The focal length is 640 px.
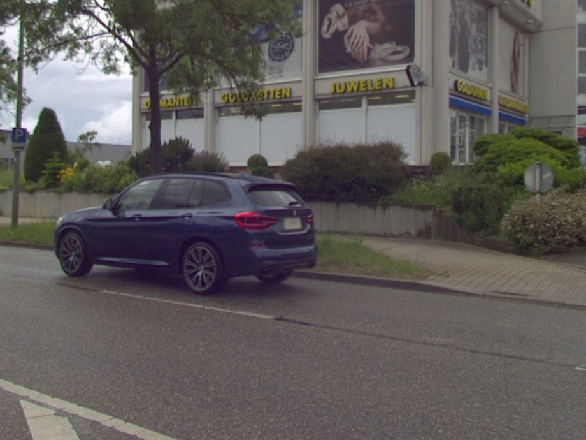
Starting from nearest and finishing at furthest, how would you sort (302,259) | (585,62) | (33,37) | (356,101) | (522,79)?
(302,259), (33,37), (356,101), (522,79), (585,62)

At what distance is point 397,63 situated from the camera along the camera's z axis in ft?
78.2

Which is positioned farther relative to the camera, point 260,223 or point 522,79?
point 522,79

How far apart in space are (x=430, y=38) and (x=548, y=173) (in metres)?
11.4

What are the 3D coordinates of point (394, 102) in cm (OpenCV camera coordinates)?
(447, -508, 2861)

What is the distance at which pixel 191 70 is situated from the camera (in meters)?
17.9

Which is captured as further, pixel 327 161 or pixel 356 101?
pixel 356 101

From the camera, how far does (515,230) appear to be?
43.8 feet

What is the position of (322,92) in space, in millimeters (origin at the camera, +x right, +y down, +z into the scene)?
(1174, -4991, 25469)

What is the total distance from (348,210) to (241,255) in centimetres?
156

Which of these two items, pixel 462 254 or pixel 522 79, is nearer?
pixel 462 254

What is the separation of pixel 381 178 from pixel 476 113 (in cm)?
1111

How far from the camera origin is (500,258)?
488 inches

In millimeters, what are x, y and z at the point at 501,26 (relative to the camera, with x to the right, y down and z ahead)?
(9545, -8690, 29824)

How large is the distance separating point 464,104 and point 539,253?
43.5ft

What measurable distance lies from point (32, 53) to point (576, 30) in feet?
93.7

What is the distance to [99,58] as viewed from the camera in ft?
55.0

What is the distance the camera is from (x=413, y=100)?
2750 centimetres

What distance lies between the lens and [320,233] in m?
7.71

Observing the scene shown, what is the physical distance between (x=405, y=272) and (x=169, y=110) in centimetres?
2208

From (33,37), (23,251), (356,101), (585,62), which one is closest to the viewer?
(33,37)

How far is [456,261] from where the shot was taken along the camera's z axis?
1193cm

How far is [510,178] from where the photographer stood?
1553 cm
